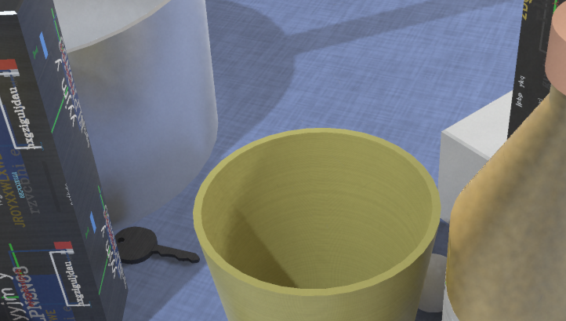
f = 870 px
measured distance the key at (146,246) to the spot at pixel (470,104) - 9 inches
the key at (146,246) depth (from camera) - 18 inches
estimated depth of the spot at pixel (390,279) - 11 inches
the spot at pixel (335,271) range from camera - 15 inches
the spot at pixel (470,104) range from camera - 21 inches
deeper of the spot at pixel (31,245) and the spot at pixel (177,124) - the spot at pixel (177,124)
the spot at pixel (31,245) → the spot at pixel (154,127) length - 4 inches
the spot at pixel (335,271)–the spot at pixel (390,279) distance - 4 inches
